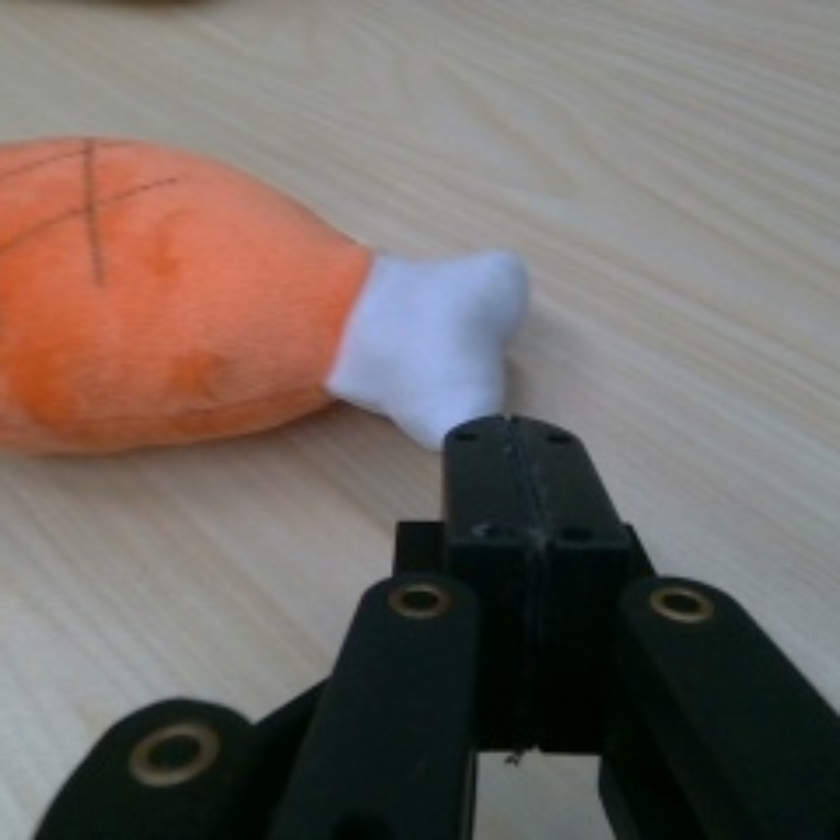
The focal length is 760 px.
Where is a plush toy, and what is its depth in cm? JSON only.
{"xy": [71, 295], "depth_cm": 14.0}
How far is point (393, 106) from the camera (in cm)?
23.2
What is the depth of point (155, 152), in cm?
16.0
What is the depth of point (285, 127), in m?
0.229
